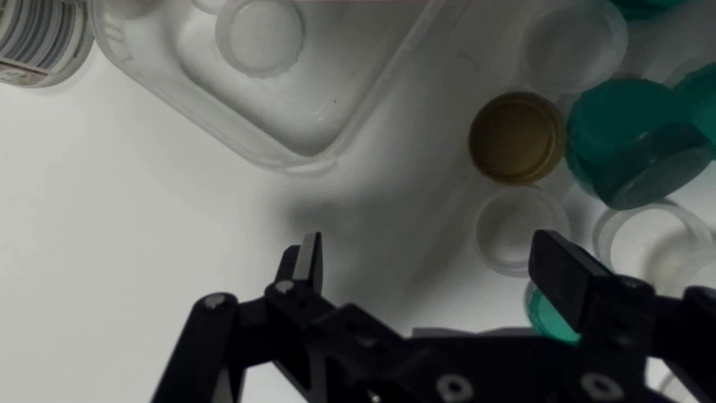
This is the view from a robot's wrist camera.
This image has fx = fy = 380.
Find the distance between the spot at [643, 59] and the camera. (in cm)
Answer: Somewhere near 16.3 cm.
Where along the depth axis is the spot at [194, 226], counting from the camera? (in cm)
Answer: 20.3 cm, roughly.
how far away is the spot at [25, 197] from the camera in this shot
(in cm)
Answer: I'd estimate 22.0 cm.
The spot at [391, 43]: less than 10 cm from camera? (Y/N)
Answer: N
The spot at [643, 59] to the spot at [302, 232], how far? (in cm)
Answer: approx 17.0 cm
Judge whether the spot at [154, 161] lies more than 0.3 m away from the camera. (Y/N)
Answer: N
